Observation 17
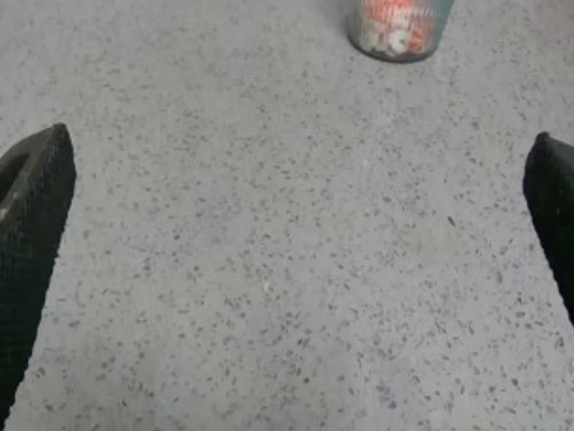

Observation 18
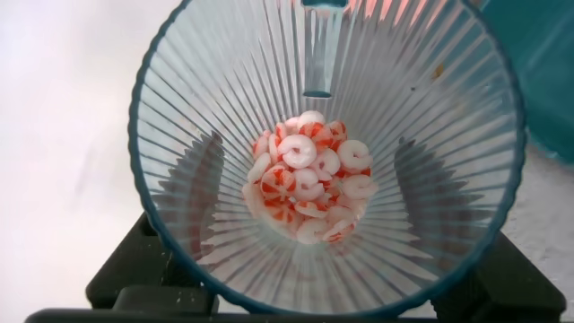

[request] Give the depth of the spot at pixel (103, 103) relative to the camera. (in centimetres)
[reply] 40.2 centimetres
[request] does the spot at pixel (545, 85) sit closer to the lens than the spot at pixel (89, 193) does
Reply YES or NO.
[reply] YES
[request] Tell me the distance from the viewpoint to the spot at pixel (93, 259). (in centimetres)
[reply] 41.2 centimetres
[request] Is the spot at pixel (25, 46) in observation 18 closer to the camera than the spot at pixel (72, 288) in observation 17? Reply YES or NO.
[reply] NO
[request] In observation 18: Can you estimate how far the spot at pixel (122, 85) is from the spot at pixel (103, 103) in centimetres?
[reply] 3.8 centimetres
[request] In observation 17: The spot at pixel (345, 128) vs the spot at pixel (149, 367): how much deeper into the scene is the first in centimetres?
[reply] 12.3 centimetres
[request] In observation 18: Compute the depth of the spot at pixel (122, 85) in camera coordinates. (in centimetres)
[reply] 39.7 centimetres
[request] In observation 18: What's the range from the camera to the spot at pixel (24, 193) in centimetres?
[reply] 43.1 centimetres
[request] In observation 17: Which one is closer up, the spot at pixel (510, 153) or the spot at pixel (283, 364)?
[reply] the spot at pixel (283, 364)
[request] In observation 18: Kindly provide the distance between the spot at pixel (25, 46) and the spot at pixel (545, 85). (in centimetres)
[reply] 66.3 centimetres
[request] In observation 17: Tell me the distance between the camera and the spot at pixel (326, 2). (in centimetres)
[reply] 51.6 centimetres
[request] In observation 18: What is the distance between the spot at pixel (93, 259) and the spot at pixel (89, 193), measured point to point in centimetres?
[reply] 9.7 centimetres
